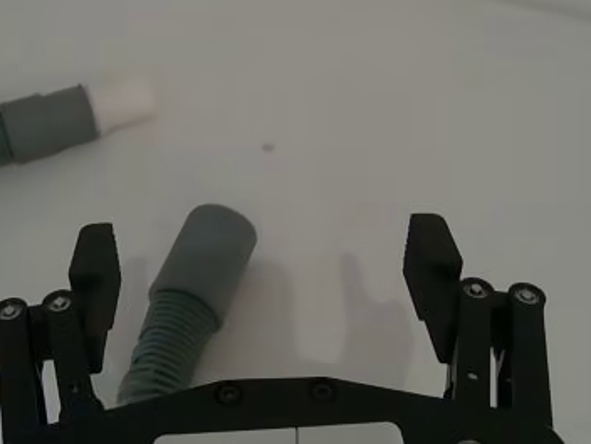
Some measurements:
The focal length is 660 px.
**Question:** How far away from the viewer does point (x=301, y=39) sit? (in mm)
**Answer:** 395 mm

**Question:** How far away from the viewer does point (x=165, y=32) sit? (in mm)
**Answer:** 390 mm

**Question:** How far away from the viewer does point (x=553, y=256) sit? (in mm)
**Answer:** 306 mm

**Question:** How far away from the viewer does point (x=160, y=52) sit? (in mm)
**Answer:** 377 mm

